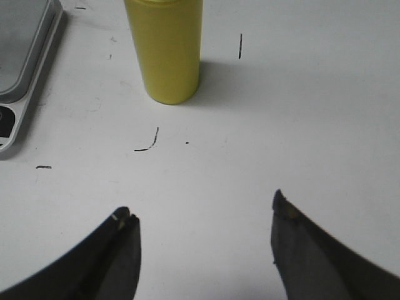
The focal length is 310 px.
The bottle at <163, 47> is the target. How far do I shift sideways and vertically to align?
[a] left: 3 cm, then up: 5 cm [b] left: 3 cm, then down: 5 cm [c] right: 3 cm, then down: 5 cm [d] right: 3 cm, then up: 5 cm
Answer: a
